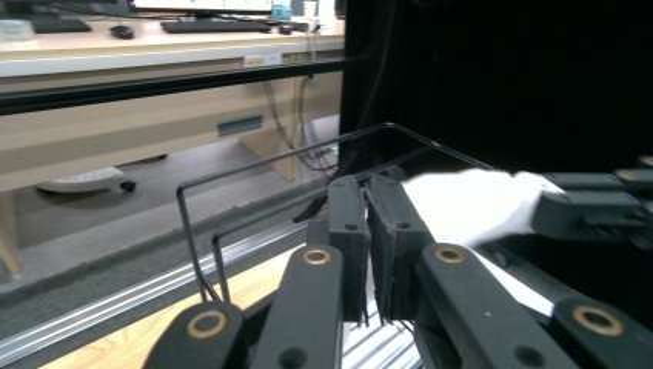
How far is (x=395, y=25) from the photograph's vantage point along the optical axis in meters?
1.28

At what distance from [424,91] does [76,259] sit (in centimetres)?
155.6

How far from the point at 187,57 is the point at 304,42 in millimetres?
513

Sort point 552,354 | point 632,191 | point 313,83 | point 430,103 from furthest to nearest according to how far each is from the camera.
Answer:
point 313,83, point 430,103, point 632,191, point 552,354

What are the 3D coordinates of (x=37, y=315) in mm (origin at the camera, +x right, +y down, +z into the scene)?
(-943, 429, 1083)

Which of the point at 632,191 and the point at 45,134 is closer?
the point at 632,191

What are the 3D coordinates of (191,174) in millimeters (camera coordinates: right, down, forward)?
(-735, -56, 1812)

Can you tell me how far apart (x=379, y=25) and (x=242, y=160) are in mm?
1104

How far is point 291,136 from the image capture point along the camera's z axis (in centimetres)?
168.2

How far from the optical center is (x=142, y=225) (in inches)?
57.39

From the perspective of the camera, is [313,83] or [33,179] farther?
[313,83]

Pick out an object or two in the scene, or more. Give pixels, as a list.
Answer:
- towel (470,203)

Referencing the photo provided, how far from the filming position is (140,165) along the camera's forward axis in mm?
1840

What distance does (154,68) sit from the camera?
3.733ft

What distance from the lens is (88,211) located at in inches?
59.12

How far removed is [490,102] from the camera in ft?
4.00

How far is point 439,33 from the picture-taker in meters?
1.32

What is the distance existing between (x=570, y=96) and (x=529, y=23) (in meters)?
0.26
